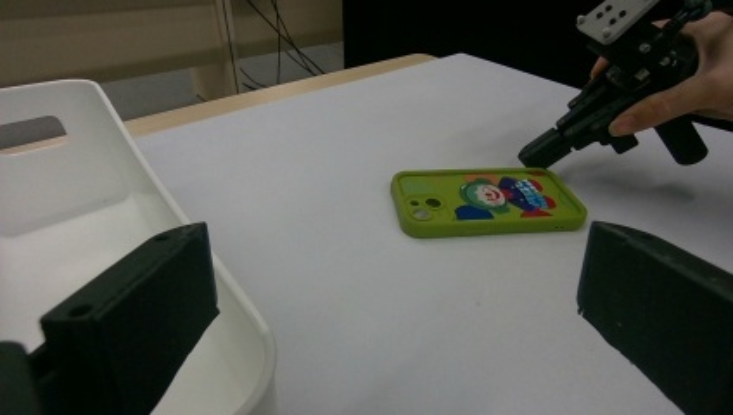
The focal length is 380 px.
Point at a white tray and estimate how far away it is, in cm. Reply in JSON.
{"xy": [87, 203], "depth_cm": 28.6}
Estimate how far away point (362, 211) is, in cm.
31.1
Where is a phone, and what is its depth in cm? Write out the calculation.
Position in the image: (469, 203)
Opposite edges: (395, 205), (575, 196)
Size in pixels = sqrt((575 - 395)**2 + (205 - 196)**2) = 180 px
Actual size ~ 15.6 cm
Distance = focal length * actual size / size in pixels = 380 * 15.6 / 180 = 32.9 cm
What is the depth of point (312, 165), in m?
0.366
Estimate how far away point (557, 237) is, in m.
0.300
